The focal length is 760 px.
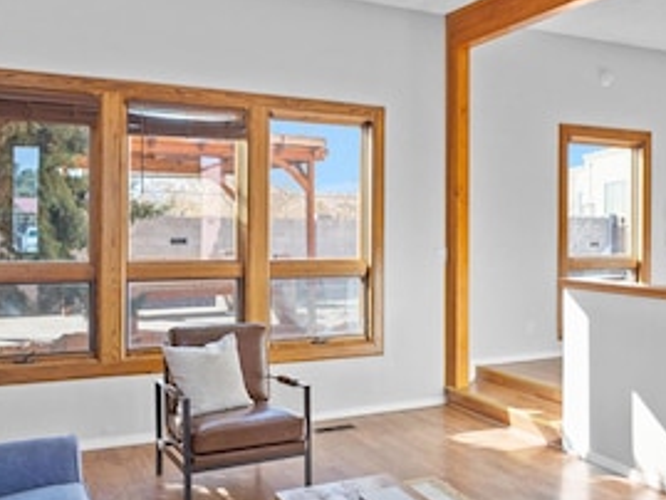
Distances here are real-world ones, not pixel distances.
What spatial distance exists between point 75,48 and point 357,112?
196 cm

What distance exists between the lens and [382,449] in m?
4.79

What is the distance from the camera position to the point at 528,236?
651 centimetres

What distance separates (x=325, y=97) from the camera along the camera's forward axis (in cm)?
550

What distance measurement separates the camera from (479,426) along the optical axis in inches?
208

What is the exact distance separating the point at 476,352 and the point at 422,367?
68 cm

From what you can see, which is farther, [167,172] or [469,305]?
[469,305]

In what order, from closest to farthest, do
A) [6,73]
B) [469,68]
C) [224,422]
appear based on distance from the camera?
1. [224,422]
2. [6,73]
3. [469,68]

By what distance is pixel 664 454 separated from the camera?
3.94 meters

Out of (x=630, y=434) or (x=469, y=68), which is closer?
(x=630, y=434)

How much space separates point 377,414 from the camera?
5664mm

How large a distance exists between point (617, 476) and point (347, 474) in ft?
5.00

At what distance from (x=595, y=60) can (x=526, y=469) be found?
4096 millimetres

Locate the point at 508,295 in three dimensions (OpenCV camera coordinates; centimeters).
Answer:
(153, 39, 645)

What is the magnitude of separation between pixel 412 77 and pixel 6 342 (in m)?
3.37

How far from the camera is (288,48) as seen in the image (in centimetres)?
536

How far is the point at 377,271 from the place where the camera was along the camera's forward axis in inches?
226

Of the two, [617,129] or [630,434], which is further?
[617,129]

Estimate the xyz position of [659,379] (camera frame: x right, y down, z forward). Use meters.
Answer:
(1.77, 0.70, 3.98)

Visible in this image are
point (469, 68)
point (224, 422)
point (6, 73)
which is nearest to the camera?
point (224, 422)

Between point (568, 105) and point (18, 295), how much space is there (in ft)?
15.5

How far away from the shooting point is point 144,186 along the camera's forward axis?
5.11 meters

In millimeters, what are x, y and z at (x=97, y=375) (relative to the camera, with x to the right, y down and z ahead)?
(-1471, 789, 4928)
